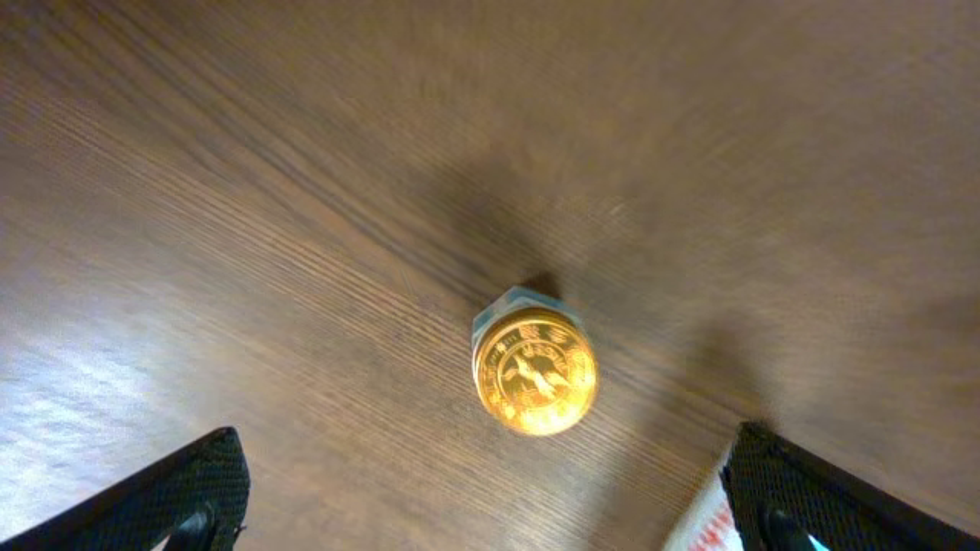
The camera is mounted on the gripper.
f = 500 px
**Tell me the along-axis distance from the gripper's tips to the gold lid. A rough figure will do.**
6 centimeters

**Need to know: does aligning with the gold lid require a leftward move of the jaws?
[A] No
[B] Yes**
A

